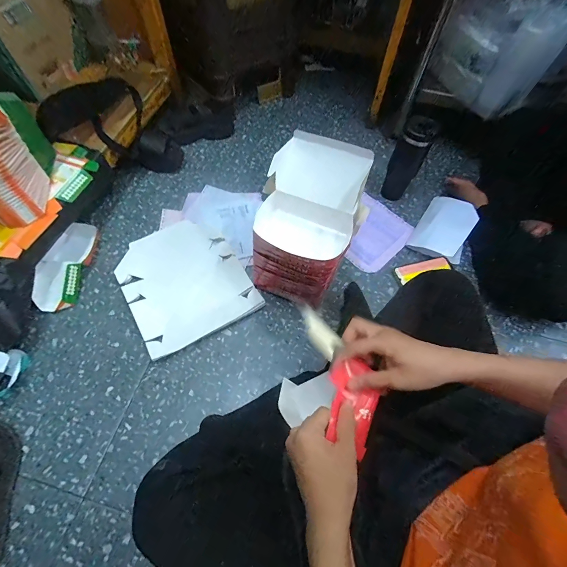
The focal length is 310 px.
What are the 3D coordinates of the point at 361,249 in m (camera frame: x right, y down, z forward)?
(0.225, -0.097, 0.883)

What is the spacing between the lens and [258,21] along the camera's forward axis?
109.1 cm

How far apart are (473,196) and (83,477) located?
1.21m

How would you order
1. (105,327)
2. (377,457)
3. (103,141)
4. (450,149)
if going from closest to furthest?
(377,457), (105,327), (103,141), (450,149)

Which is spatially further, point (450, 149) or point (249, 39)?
point (249, 39)

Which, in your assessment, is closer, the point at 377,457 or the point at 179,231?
the point at 377,457

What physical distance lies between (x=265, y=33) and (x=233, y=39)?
0.12 metres

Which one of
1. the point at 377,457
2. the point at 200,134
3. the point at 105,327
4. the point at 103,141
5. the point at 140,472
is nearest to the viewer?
the point at 377,457

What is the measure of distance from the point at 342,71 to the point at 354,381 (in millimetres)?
1253

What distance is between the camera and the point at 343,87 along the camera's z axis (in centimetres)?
124.9

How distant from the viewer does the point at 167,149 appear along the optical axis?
1.04 m

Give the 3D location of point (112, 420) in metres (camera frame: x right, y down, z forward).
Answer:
(-0.360, 0.289, 0.648)

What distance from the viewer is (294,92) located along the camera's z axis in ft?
3.94

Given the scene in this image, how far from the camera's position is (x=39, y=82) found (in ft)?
2.97

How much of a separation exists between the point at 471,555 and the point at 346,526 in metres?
0.12

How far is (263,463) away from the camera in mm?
454

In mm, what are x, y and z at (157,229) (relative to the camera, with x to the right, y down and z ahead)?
(-372, -160, 904)

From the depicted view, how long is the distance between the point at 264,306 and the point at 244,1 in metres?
1.03

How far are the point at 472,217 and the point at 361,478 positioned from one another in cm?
76.2

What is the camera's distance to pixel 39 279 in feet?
2.52

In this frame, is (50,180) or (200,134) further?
(200,134)

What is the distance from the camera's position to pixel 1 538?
1.791 ft

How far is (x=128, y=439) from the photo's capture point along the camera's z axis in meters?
0.63
